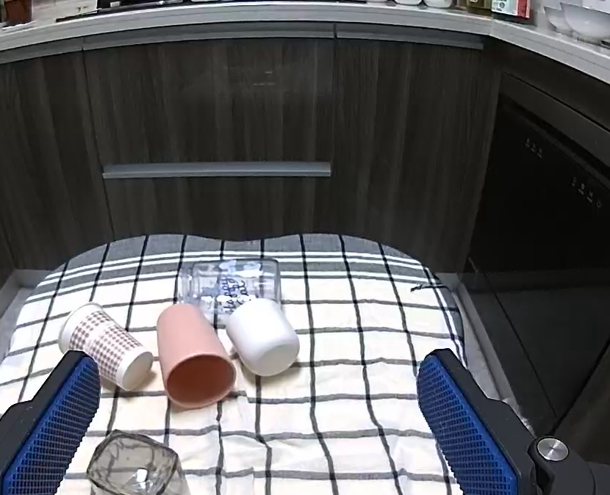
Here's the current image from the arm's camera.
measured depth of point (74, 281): 0.601 metres
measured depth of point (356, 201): 1.155 metres
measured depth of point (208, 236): 1.192 metres
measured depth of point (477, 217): 1.158 metres
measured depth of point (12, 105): 0.952 metres
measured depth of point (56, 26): 0.841 metres
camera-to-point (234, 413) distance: 0.438 metres
